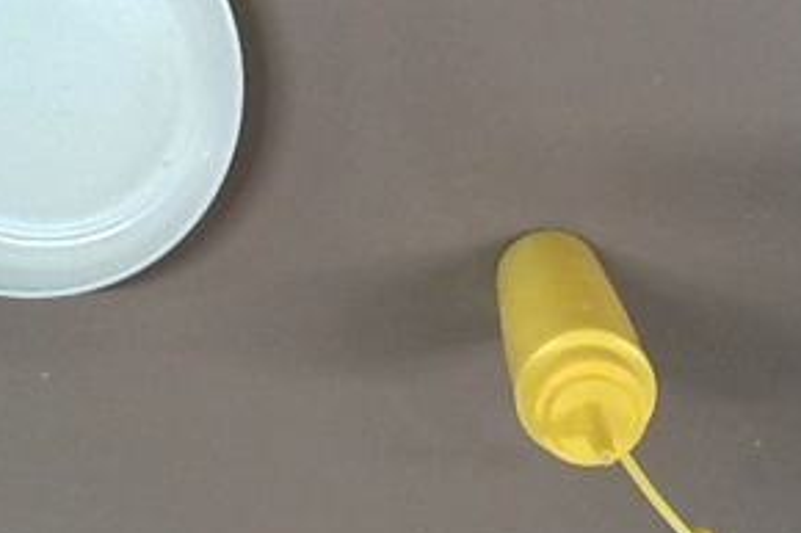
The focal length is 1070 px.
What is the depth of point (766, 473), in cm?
51.8
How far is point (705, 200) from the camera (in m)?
0.481
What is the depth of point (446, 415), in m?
0.513
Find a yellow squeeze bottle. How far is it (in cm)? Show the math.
Location: (584, 376)
Edge pixels: (532, 434), (656, 387)
Apparent span = √((656 − 532)² + (434 − 387)²) = 133 px
Real span ≈ 4.5 cm
Distance = focal length × real span / apparent span = 1070 × 4.5 / 133 = 36.2 cm
